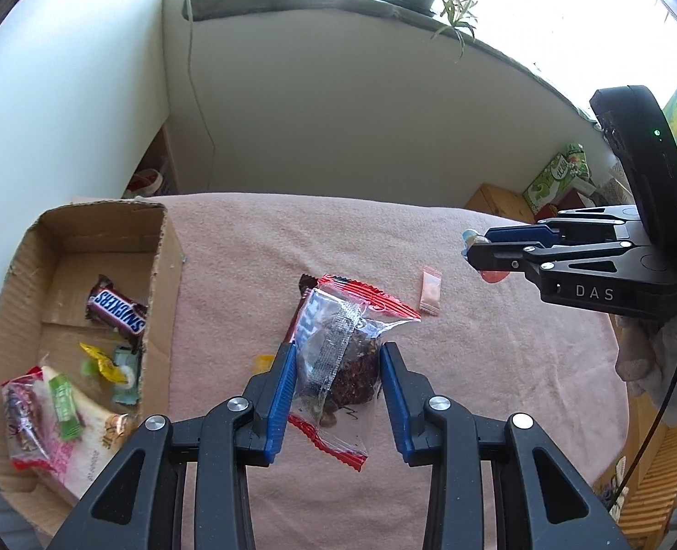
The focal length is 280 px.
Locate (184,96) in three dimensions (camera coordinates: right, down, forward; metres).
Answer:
(-0.354, -0.411, 0.478)

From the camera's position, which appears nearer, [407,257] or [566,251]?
[566,251]

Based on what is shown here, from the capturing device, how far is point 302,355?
0.373 feet

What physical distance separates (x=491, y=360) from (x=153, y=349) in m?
0.285

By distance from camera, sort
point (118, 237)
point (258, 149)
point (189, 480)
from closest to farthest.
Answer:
point (189, 480)
point (118, 237)
point (258, 149)

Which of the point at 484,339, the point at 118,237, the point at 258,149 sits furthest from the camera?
the point at 258,149

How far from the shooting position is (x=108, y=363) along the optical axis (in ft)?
0.464

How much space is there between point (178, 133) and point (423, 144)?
650 millimetres

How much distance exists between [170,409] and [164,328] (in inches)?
2.44

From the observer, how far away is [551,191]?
731mm

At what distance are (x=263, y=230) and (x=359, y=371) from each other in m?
0.182

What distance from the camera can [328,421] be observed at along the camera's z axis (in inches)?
4.18

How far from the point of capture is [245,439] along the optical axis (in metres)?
0.066

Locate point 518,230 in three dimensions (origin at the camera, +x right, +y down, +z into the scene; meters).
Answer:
(0.129, -0.032, 0.170)

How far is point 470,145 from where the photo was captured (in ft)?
2.256

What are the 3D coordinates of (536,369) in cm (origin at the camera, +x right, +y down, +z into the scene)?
(21.9, 10.4, 24.1)

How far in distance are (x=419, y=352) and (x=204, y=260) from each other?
8.05 inches

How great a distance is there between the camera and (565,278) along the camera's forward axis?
0.098 metres

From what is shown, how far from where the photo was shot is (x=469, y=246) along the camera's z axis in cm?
18.3

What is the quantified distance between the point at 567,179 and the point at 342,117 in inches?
29.50

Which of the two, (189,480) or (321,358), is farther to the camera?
(189,480)

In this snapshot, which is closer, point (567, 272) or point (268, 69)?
point (567, 272)

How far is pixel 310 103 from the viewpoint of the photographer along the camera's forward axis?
21.80 inches
